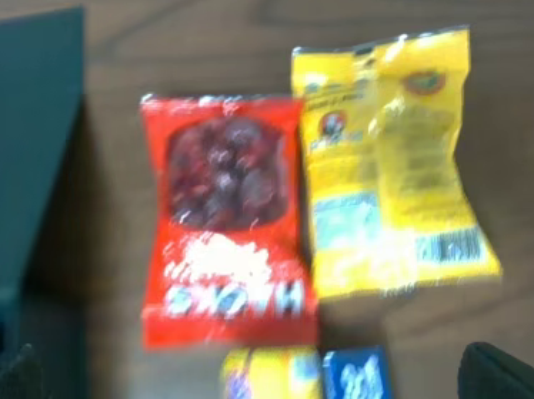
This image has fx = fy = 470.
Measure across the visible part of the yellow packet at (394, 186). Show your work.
Physical span ≈ 16.3 cm
Edges: (375, 44), (408, 286)
Span in pixels = √((408 - 375)² + (286 - 44)²) = 244 px
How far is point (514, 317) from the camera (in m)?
0.288
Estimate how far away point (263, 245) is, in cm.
28.9
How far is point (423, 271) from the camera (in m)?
0.272
